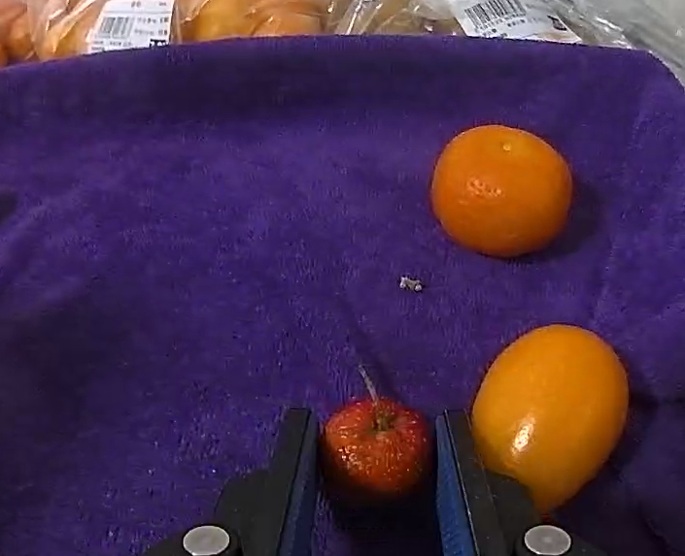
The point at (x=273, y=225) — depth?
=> 184 mm.
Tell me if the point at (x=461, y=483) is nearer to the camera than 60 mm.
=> No.
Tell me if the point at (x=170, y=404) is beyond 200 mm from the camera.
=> No.
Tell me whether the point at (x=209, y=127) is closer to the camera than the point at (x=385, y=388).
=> No.
